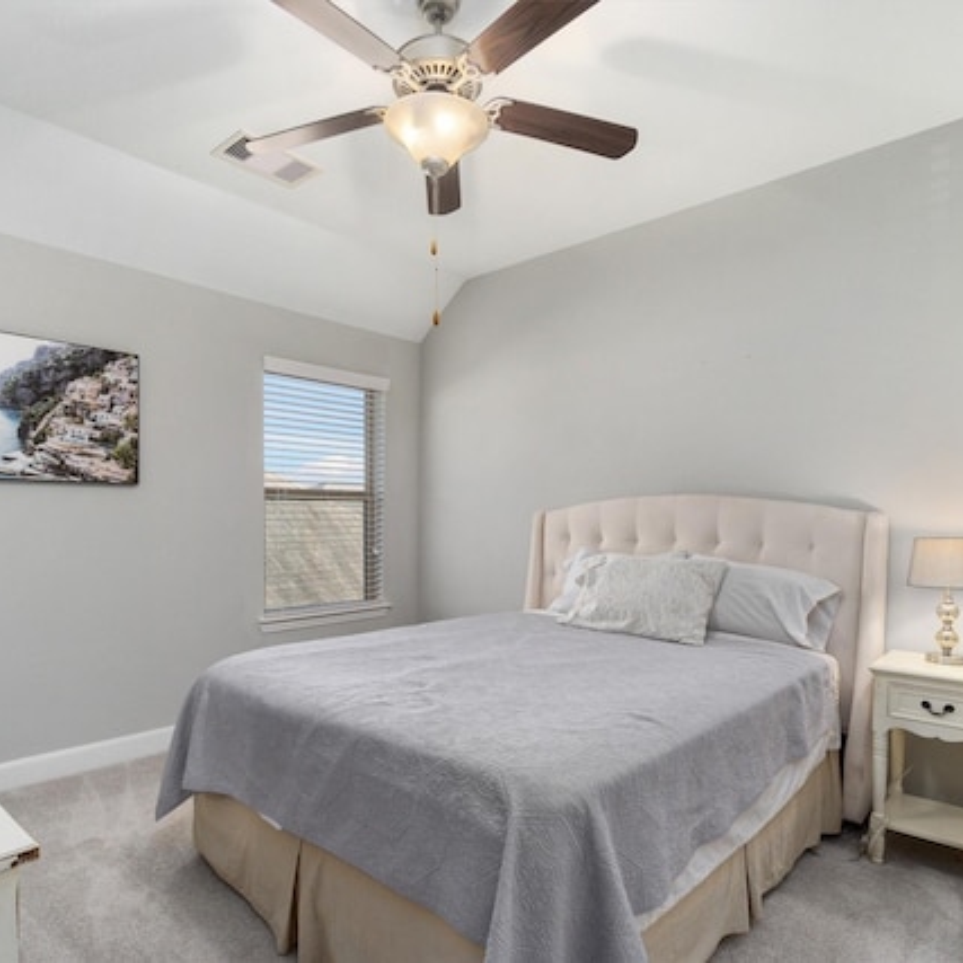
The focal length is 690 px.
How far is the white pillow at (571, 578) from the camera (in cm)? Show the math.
Endpoints: (590, 549), (550, 615)
Actual size ≈ 37.9 cm
Size in the image = √((590 - 550)² + (615 - 549)²) = 77 px
Depth = focal length × actual size / size in the image = 690 × 37.9 / 77 = 339.6 cm
